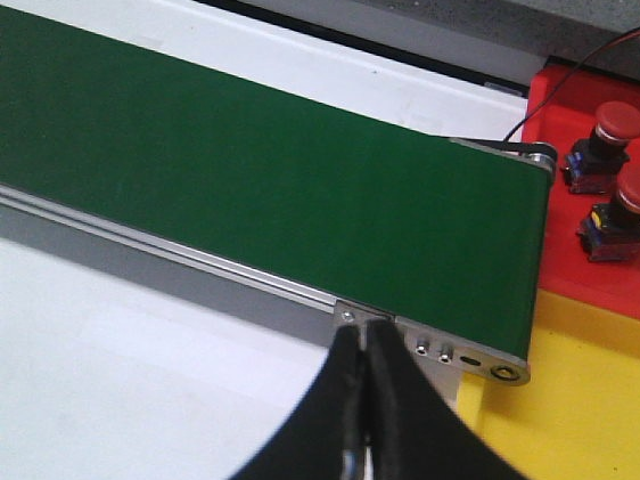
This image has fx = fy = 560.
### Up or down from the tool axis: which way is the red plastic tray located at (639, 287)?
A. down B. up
A

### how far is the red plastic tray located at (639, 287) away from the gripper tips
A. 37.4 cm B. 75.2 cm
A

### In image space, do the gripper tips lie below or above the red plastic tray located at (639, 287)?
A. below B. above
A

